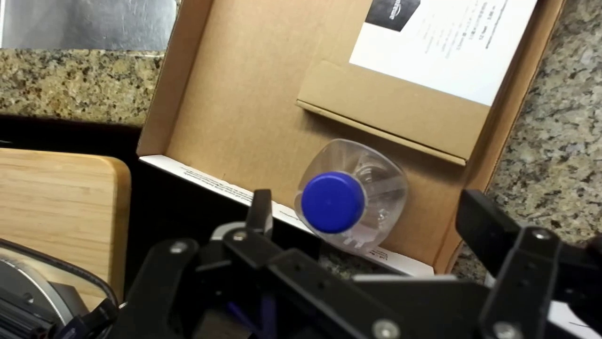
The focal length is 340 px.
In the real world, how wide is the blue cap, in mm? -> roughly 30 mm
